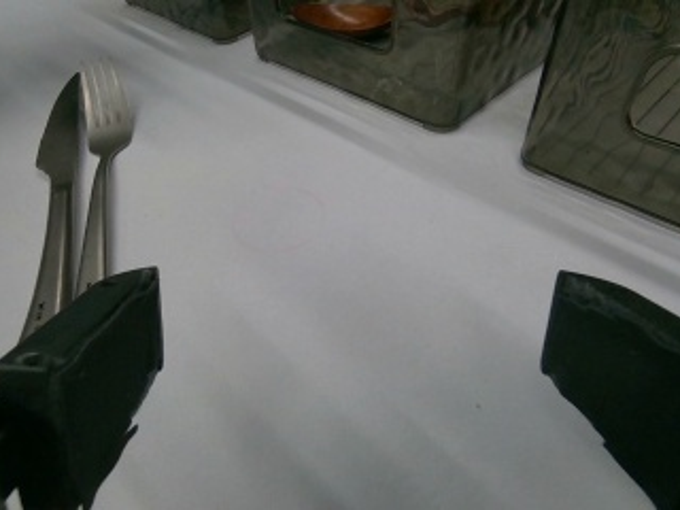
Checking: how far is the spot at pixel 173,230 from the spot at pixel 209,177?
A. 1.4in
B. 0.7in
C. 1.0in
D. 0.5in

A

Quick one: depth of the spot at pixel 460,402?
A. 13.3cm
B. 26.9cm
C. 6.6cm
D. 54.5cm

A

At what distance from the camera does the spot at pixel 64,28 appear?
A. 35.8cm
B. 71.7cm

A

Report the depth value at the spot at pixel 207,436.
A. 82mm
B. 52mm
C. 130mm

C

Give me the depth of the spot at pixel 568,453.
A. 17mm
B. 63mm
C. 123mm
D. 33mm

C

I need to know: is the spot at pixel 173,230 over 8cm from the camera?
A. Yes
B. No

A

